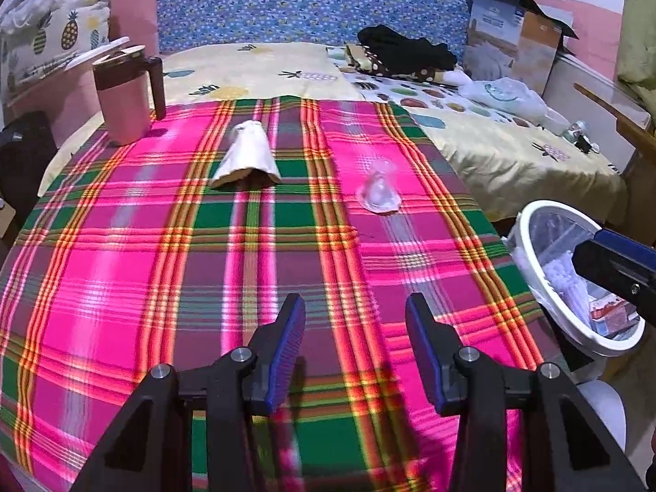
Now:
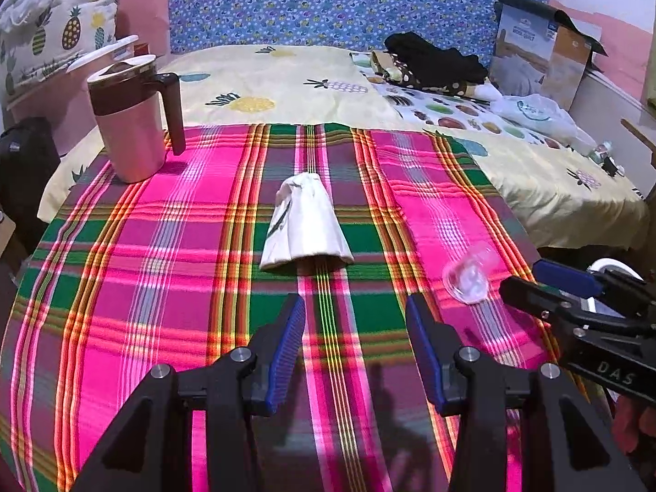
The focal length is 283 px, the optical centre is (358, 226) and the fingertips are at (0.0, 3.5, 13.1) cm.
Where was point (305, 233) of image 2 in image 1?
[241, 155]
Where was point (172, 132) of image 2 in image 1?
[157, 107]
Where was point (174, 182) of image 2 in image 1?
[156, 141]
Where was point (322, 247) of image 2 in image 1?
[252, 163]
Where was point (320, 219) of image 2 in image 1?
[254, 147]
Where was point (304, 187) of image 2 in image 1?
[246, 129]
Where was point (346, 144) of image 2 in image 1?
[294, 108]
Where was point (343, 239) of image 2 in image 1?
[273, 163]
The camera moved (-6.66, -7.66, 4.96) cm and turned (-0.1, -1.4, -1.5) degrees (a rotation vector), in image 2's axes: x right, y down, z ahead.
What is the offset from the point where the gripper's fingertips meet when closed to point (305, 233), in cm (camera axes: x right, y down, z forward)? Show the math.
In image 1: (241, 155)
Lens distortion: too large to triangulate
Depth by eye: about 20.3 cm
Right of the camera = (x - centre x) * depth / focal length = (305 - 358) * 20.3 / 283 = -3.8 cm
Down from the camera = (y - centre y) * depth / focal length = (233 - 226) * 20.3 / 283 = 0.5 cm
From the fingertips = (right, down, depth) - fingertips = (-3.8, 0.5, 20.3) - (0.0, 3.5, 13.1) = (-3.8, -3.0, 7.2) cm
If I closed now, would that point be between the fingertips? no
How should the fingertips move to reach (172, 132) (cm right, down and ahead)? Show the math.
In image 1: (157, 107)
Lens distortion: too large to triangulate
Depth by eye: about 23.9 cm
Right of the camera: about -19.6 cm
Down from the camera: about -10.0 cm
From the fingertips = (right, down, depth) - fingertips = (-19.6, -10.0, 23.9) - (0.0, 3.5, 13.1) = (-19.6, -13.5, 10.8) cm
If I closed now, would that point be between the fingertips? no
